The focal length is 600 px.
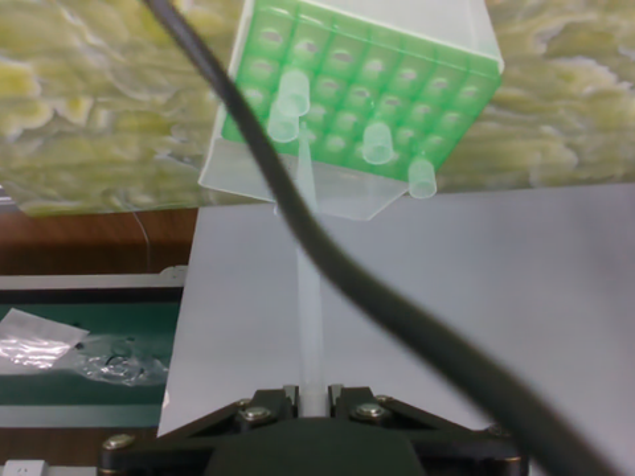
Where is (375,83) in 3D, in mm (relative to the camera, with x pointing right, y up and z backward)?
(27, 73, -283)

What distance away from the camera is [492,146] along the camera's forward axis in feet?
1.669

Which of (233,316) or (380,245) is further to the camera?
(380,245)

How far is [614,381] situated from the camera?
0.606 metres

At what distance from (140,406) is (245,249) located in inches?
28.13

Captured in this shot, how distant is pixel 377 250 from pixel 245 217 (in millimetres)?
159

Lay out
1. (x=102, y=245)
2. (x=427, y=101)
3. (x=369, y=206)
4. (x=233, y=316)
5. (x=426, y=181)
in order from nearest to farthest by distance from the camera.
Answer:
(x=427, y=101)
(x=426, y=181)
(x=369, y=206)
(x=233, y=316)
(x=102, y=245)

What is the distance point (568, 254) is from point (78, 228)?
1598 millimetres

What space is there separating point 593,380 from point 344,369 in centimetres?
25.2

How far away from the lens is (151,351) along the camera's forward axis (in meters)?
1.034

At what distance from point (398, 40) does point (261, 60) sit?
63mm

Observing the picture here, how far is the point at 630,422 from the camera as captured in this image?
58.4 cm

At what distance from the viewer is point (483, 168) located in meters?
0.533

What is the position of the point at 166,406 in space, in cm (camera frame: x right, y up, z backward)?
(-14.8, -16.4, -58.8)

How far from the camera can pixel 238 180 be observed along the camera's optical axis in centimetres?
39.4

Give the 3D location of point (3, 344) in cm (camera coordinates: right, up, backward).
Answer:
(-52.5, -17.8, -101.3)

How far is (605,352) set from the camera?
62.2 centimetres

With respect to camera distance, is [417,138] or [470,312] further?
[470,312]

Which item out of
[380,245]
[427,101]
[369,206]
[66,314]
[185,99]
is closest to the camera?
[427,101]

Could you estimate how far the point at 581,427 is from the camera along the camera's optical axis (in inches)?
22.91

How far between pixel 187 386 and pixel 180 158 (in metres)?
0.231

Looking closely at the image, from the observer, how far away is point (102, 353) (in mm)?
1043

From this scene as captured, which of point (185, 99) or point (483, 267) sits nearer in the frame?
point (185, 99)
